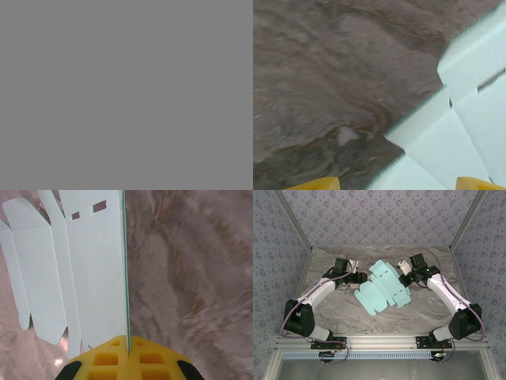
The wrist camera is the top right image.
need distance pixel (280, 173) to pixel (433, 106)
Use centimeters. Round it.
15 cm
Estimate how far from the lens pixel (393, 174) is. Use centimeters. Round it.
15 cm
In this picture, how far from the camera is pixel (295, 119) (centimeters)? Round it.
24 cm
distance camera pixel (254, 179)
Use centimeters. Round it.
21 cm
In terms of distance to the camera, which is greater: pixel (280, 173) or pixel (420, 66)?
pixel (420, 66)
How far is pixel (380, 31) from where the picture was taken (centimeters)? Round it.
31 cm
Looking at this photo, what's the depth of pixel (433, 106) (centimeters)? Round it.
15 cm
